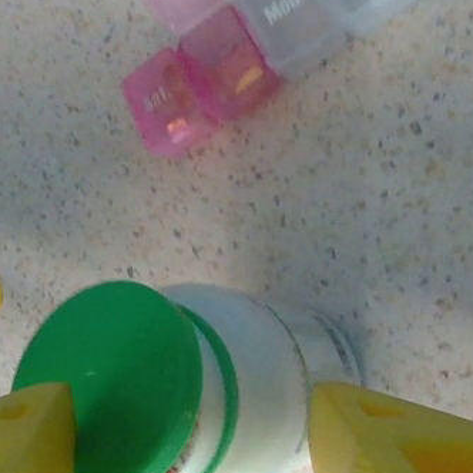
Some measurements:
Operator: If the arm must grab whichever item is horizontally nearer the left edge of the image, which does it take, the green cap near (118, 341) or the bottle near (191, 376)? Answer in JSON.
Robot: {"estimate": "the green cap"}
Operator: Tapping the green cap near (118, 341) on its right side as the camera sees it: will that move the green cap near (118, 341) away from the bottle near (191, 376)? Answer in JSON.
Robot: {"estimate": "yes"}
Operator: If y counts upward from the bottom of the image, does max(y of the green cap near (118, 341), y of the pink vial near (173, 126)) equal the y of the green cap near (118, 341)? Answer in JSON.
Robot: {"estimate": "no"}
